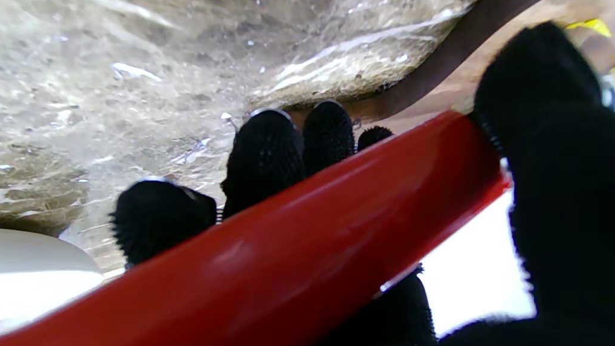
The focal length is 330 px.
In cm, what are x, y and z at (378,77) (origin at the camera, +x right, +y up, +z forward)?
(3.5, 4.7, 16.2)

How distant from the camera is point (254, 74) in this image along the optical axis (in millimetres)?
130

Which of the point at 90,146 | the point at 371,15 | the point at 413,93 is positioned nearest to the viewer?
the point at 371,15

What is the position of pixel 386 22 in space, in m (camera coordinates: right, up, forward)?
(0.030, 0.057, 0.124)

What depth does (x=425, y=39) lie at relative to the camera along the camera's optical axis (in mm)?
143

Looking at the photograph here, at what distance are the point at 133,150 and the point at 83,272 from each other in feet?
0.326

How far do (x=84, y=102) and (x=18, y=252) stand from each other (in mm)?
108

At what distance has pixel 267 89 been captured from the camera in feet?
0.467

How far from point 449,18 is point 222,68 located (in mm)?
94

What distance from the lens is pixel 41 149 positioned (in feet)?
0.441

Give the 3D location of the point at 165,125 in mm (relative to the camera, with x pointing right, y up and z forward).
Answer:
(-62, 21, 146)

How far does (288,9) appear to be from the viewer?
0.103 metres

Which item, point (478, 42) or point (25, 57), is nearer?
point (25, 57)

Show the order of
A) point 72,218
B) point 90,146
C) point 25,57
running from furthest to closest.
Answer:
point 72,218, point 90,146, point 25,57

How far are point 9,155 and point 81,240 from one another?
15.5 centimetres

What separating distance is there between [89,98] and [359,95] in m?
0.120

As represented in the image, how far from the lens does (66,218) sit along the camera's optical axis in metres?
0.212

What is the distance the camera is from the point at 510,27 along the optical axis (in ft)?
0.418

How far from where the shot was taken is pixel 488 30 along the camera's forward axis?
0.129 metres

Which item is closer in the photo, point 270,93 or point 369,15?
point 369,15

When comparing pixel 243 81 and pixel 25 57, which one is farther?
pixel 243 81

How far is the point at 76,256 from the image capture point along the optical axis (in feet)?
0.662

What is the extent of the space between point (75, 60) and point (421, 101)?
0.147 meters
